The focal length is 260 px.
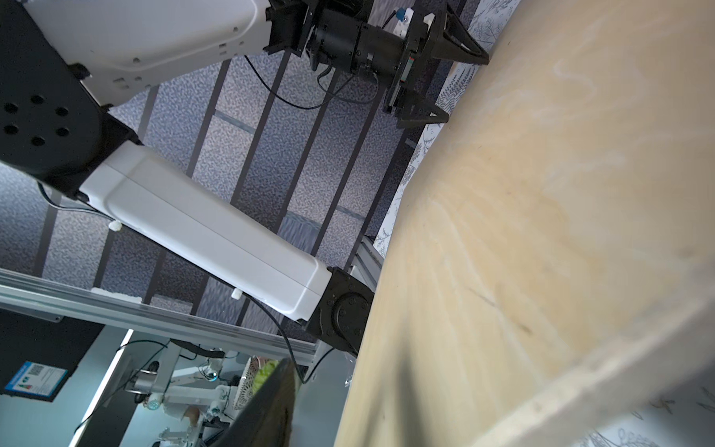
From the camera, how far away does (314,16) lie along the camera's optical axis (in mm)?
301

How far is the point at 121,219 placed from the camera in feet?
0.657

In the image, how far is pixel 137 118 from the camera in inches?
17.37

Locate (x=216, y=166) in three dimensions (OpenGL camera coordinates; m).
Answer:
(-0.260, 0.098, -0.489)

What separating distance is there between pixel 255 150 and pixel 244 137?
0.088ft

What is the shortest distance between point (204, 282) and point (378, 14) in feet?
1.961

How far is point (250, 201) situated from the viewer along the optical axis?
0.519 m

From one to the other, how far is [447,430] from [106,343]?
0.750 m

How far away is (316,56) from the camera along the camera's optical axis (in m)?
0.335

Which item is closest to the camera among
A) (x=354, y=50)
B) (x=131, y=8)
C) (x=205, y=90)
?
(x=131, y=8)

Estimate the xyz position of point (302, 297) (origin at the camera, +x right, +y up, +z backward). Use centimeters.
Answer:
(-5.1, -6.4, -24.5)

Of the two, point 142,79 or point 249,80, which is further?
point 249,80

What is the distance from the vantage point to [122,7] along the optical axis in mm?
210

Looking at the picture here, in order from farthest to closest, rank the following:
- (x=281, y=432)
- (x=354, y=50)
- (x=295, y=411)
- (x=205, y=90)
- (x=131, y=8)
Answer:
(x=295, y=411) → (x=205, y=90) → (x=354, y=50) → (x=131, y=8) → (x=281, y=432)

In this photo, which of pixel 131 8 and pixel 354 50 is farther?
pixel 354 50

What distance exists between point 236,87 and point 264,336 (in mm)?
478

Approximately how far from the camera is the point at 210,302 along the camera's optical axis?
1.825ft

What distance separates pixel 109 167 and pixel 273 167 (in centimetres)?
32.6

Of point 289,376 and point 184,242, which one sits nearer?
point 289,376

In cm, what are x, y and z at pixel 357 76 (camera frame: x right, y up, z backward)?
(0.1, 17.8, -34.1)

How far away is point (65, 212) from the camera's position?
46.2 cm

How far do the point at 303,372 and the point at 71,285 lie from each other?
47.4 centimetres

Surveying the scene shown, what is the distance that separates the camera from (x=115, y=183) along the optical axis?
0.646 feet
